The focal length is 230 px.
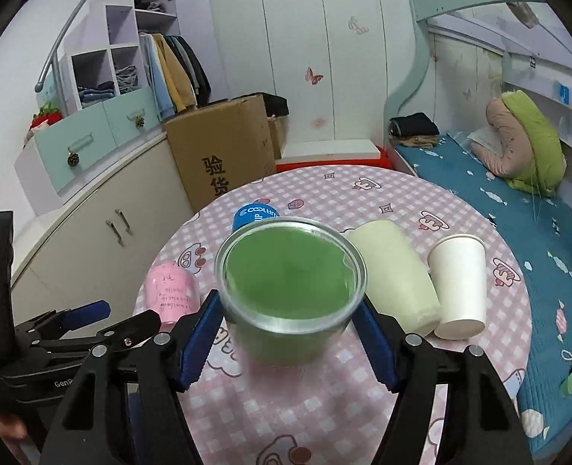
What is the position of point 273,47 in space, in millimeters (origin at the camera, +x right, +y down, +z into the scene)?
(-82, -1241, 1195)

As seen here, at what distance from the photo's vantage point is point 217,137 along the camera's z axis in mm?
950

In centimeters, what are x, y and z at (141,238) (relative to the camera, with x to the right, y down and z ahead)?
(-60.9, 2.5, 84.6)

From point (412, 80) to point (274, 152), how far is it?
3.686 ft

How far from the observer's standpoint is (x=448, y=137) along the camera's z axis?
1.37 m

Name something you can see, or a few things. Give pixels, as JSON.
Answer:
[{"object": "green-and-pink cup", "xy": [289, 286]}]

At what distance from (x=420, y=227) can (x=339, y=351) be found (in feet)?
0.72

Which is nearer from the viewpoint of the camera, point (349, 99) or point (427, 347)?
point (427, 347)

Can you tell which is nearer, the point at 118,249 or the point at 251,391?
the point at 251,391

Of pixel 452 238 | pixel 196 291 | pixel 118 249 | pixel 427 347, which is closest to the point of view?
pixel 427 347

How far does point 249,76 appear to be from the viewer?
134.2 centimetres

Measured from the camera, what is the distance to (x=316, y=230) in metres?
0.12

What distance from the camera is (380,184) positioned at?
411 millimetres

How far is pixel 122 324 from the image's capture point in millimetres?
110

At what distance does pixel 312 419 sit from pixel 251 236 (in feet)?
0.52

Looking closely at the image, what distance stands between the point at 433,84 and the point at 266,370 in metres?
1.89

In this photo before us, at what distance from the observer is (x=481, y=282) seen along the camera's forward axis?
0.501 ft

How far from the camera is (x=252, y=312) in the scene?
9.3 centimetres
